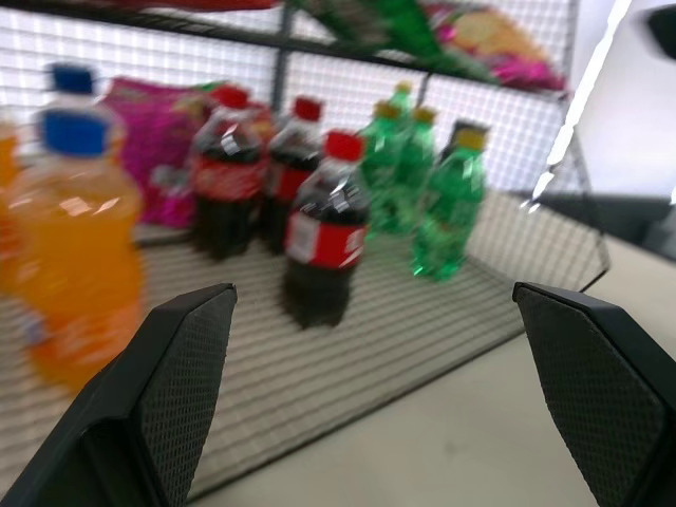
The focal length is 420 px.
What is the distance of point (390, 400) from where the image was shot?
0.936ft

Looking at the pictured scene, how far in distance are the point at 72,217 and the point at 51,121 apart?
4.3cm

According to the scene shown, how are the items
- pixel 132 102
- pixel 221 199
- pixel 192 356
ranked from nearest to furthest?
pixel 192 356 < pixel 221 199 < pixel 132 102

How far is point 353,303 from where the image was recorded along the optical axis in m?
0.382

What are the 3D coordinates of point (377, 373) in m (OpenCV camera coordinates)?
(0.030, 0.086, 0.308)

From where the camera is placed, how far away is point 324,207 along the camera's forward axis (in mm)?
292

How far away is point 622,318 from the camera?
7.4cm

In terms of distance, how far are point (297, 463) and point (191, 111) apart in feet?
1.273

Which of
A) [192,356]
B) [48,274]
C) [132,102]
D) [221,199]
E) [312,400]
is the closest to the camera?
[192,356]

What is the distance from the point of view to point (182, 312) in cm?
7.6

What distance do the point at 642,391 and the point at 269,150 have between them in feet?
1.165

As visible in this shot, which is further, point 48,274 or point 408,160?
point 408,160

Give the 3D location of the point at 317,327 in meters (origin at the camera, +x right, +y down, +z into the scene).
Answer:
(-0.016, 0.058, 0.340)

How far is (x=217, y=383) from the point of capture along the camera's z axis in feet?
0.292

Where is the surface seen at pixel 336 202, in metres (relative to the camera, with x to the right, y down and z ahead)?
(-0.001, -0.038, 0.292)

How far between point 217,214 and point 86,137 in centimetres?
17.4

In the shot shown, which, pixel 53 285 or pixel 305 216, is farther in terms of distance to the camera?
pixel 305 216

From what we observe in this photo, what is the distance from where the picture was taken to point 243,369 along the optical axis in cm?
28.5

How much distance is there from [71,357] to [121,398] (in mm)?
200

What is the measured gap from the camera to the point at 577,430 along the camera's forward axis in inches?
3.05

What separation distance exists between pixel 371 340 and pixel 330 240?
0.097 m

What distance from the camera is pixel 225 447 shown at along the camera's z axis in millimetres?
231
